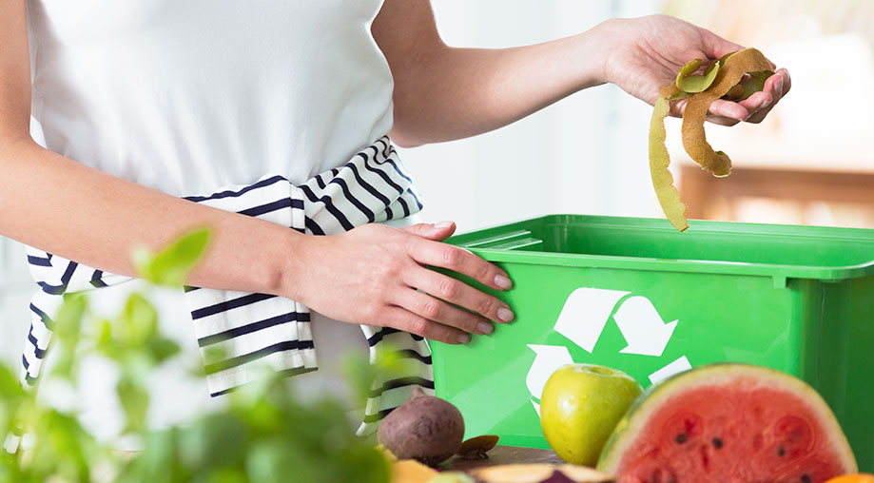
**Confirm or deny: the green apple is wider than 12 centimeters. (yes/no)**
No

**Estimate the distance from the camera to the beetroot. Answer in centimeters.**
97.4 centimeters

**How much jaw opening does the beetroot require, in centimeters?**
6.1 centimeters

